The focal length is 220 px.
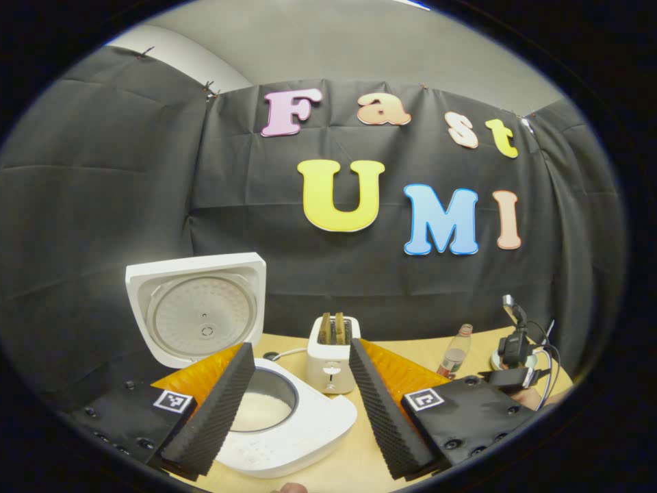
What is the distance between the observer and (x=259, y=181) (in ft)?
2.786

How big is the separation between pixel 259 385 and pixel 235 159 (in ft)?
3.176

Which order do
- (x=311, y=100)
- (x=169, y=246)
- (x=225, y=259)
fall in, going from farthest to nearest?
(x=311, y=100) → (x=169, y=246) → (x=225, y=259)

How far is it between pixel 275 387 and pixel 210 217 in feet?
2.647

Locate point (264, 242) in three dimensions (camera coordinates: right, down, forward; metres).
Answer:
(-0.260, -0.021, 0.862)

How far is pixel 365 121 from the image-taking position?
32.53 inches

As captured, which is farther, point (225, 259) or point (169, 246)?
point (169, 246)

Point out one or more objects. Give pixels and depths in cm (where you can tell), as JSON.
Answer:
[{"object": "white toaster", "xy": [331, 359], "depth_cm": 45.0}, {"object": "clear bottle", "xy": [455, 352]}, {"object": "white rice cooker", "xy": [298, 424]}]

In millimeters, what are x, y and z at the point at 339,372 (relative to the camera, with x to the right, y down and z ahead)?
(39, 352, 456)

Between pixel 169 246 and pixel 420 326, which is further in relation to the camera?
pixel 420 326

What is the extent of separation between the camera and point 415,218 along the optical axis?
0.835 meters

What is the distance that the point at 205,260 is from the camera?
308 mm

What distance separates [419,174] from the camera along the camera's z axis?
2.710 feet

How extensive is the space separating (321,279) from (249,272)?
522 millimetres

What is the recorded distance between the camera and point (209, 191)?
0.846m

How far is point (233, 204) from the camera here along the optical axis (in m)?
0.853

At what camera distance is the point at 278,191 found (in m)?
0.851

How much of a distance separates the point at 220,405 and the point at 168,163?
100.7 centimetres
